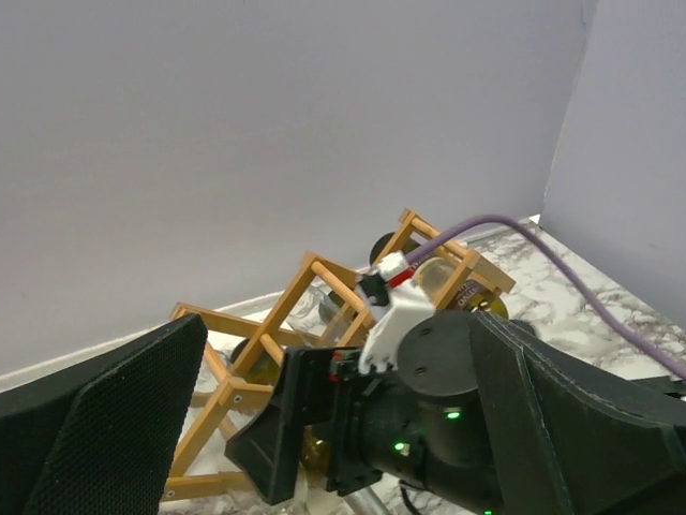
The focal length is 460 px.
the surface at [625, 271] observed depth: 867 millimetres
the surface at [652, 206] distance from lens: 786 millimetres
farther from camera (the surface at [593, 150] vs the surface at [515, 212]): The surface at [515, 212]
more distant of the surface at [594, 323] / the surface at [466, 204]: The surface at [466, 204]
